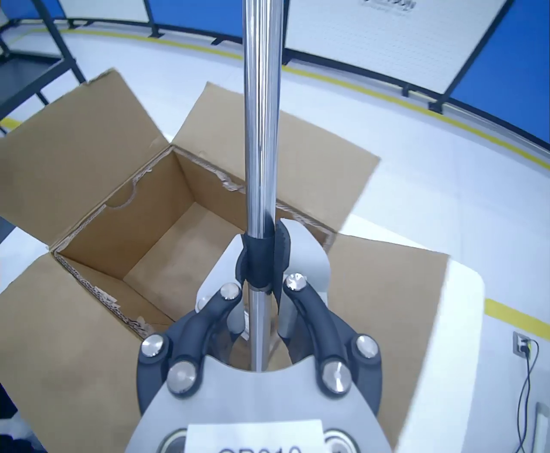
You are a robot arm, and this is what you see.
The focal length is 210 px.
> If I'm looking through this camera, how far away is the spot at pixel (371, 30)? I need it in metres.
1.56
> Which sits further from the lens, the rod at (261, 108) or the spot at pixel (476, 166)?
spot at pixel (476, 166)
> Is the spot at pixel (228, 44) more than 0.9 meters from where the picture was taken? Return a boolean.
True
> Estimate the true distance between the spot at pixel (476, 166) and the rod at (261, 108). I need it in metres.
2.13
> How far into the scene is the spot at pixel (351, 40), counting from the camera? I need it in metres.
1.67
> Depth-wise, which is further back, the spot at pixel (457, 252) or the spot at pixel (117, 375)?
spot at pixel (457, 252)
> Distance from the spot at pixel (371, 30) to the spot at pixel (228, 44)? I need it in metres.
1.42
